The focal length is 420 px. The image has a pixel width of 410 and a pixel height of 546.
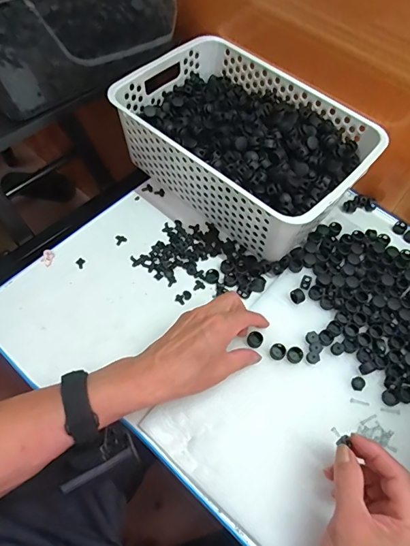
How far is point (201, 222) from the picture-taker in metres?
0.564

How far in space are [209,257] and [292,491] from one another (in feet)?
0.909

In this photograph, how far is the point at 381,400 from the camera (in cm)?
44.5

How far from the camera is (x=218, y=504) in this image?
0.392 metres

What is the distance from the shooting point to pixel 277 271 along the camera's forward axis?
0.523 m

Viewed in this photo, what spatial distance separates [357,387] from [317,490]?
0.114m

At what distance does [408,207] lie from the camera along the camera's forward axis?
1.911ft

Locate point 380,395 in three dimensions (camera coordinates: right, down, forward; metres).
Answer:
(0.188, 0.131, 0.447)

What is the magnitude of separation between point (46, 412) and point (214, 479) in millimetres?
170

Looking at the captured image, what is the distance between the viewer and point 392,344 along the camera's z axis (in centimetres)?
47.1

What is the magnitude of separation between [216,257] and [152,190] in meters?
0.143

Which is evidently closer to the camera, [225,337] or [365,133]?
[225,337]

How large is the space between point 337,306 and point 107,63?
42.4cm

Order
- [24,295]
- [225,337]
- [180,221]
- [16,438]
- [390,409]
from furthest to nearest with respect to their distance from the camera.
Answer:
[180,221] > [24,295] > [390,409] > [225,337] > [16,438]

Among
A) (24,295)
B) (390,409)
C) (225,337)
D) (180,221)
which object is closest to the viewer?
(225,337)

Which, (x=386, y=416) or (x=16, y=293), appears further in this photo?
(x=16, y=293)

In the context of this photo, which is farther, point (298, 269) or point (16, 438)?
point (298, 269)

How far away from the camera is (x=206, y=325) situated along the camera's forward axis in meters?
0.399

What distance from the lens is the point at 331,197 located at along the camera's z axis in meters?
0.449

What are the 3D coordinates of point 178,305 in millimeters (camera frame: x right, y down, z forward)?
(-31, 39, 501)

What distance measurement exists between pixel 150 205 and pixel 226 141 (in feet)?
0.447

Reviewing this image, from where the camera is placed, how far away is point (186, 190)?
1.783 feet

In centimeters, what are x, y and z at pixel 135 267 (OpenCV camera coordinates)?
(-8.7, -0.7, 52.3)
